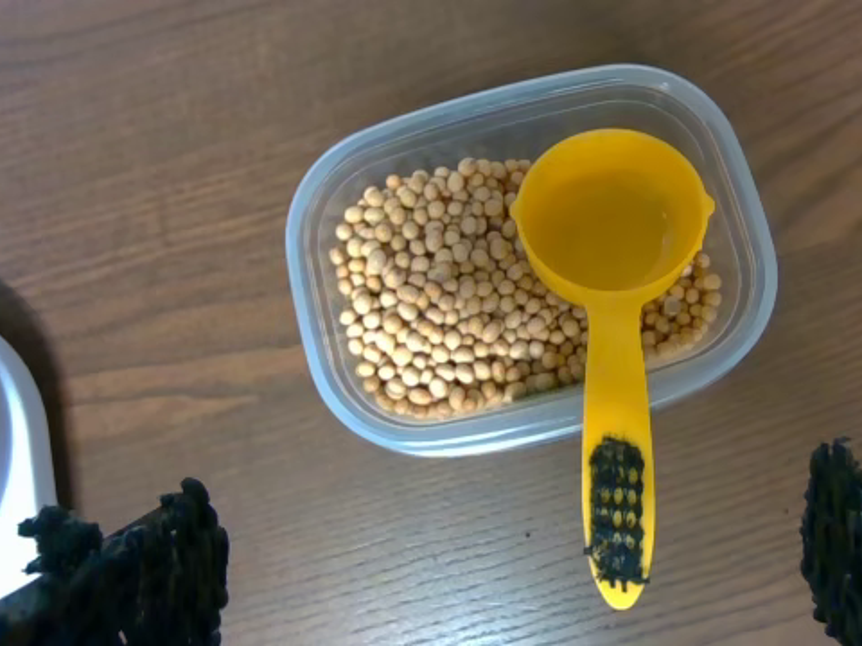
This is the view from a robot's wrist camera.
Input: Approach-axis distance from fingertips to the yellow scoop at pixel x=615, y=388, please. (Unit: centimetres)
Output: around 8.7 centimetres
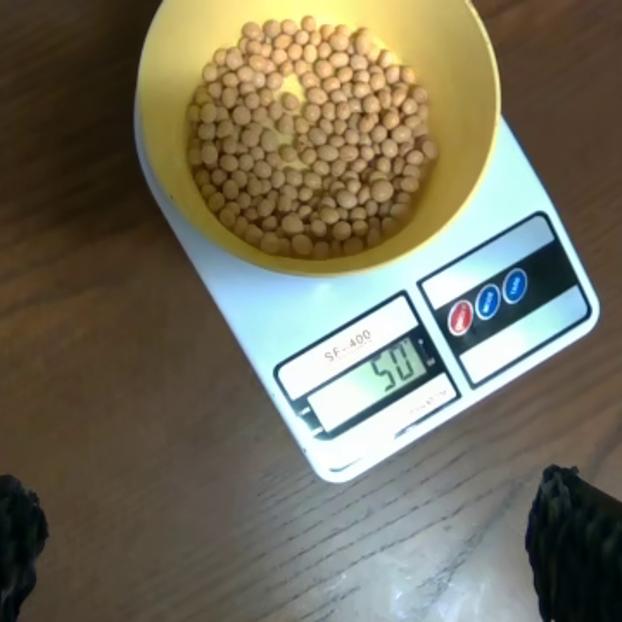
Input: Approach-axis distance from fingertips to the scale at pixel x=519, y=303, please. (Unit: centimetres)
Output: around 15.7 centimetres
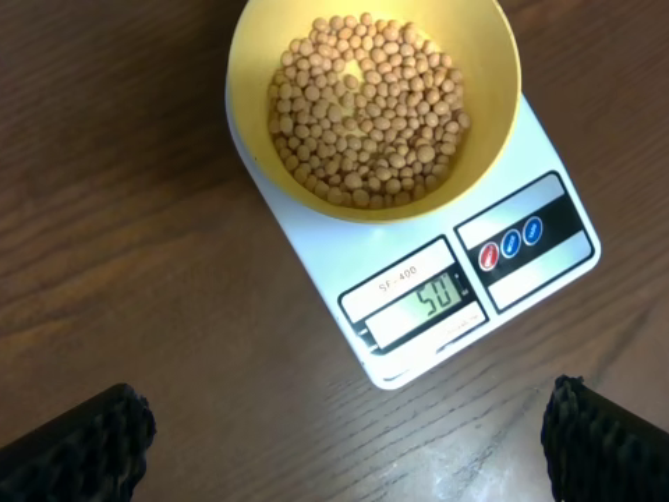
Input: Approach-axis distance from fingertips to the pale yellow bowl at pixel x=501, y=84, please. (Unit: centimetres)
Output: around 13.9 centimetres
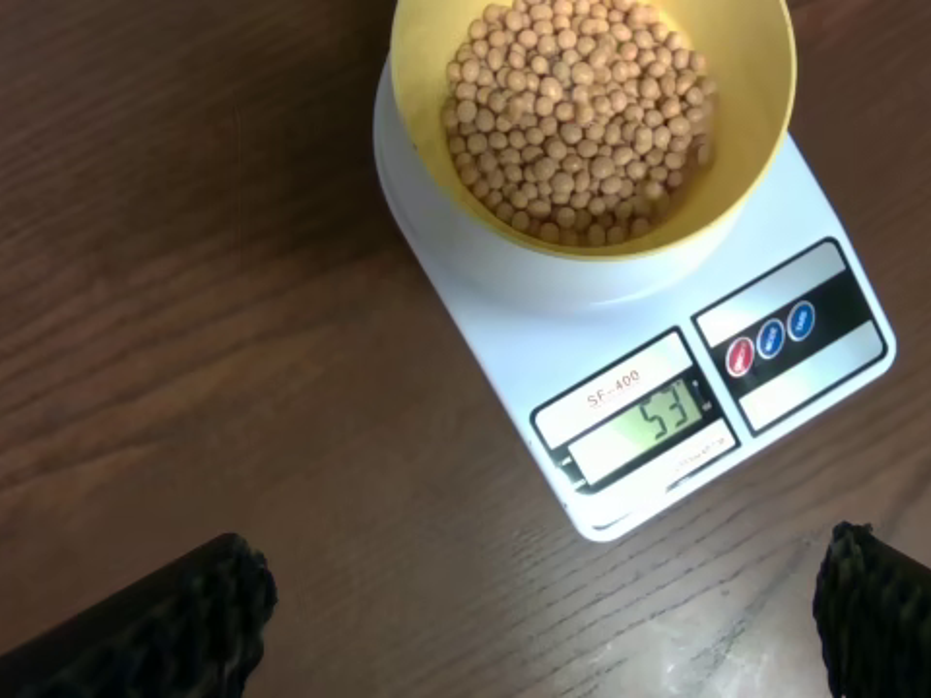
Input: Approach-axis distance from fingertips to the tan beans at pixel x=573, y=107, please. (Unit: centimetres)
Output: around 16.0 centimetres
